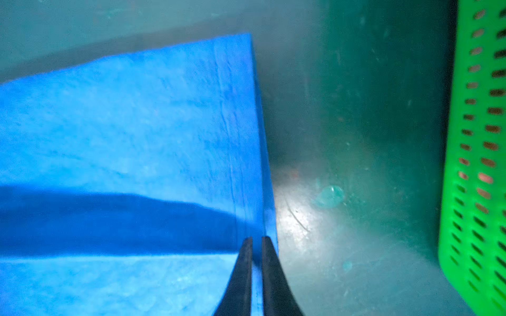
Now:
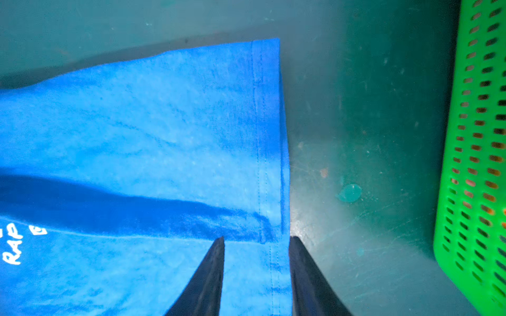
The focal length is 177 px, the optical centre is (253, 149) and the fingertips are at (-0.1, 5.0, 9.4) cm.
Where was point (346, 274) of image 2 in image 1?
[333, 293]
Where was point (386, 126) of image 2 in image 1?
[369, 109]
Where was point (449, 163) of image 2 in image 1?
[455, 151]
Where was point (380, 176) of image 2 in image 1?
[365, 173]
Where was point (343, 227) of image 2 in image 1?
[324, 238]
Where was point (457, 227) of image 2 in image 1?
[469, 236]
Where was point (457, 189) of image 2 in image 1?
[467, 186]
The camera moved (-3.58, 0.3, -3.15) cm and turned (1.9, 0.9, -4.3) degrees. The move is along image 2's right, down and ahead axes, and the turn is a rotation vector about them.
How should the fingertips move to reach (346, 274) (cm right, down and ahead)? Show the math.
Same point in image 1: (333, 293)
Lens distortion: small
With the camera's turn undone = (333, 293) rotated by (-1.9, -0.9, 4.3) degrees = (320, 308)
Disparity in y = 308 − 274 = 34 px
Pixels from centre = 308 − 149 = 159 px
Depth = (focal length × move down − pixels from centre × move ahead) / disparity = (177 × 0.3 − 159 × (-3.15)) / 34 = (53.1 − (-500.85)) / 34 = 553.95 / 34 = 16.3 cm
Right of the camera ≈ 8.6 cm
Down from the camera ≈ 10.9 cm
From the fingertips = (right, down, depth) − fingertips = (8.6, 10.9, 16.3) − (-0.1, 5.0, 9.4) = (8.7, 5.9, 6.9) cm
Between the fingers? no
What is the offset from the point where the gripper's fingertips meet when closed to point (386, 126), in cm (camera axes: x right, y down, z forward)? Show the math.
Same point in image 1: (369, 109)
Lens distortion: small
With the camera's turn undone = (369, 109) rotated by (-1.9, -0.9, 4.3) degrees = (367, 124)
Disparity in x = 367 − 386 = -19 px
Pixels from centre = 367 − 253 = 114 px
Depth = (focal length × move right − pixels from centre × move ahead) / disparity = (177 × (-3.58) − 114 × (-3.15)) / (-19) = (-633.66 − (-359.1)) / (-19) = -274.56 / (-19) = 14.5 cm
Right of the camera ≈ 10.9 cm
Down from the camera ≈ -1.7 cm
From the fingertips = (right, down, depth) − fingertips = (10.9, -1.7, 14.5) − (-0.1, 5.0, 9.4) = (11.0, -6.7, 5.1) cm
Between the fingers? no
